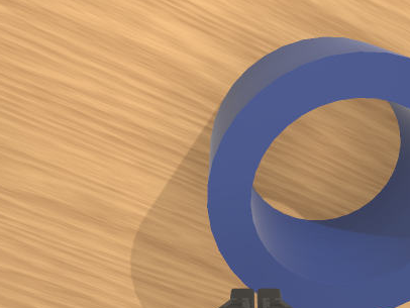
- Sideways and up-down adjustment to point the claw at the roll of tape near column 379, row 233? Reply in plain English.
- Translate 55 mm to the right and 8 mm up.
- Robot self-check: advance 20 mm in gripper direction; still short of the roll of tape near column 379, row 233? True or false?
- true
